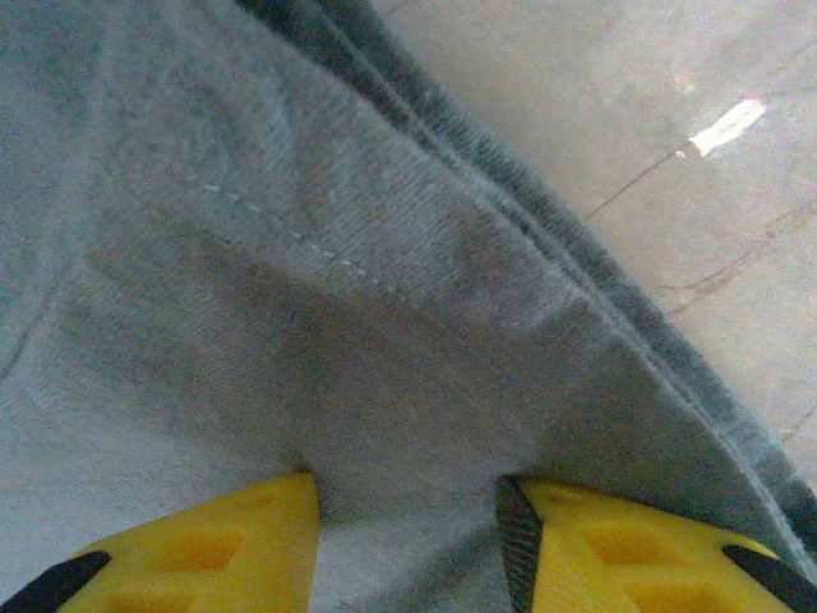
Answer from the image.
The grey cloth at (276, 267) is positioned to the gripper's left.
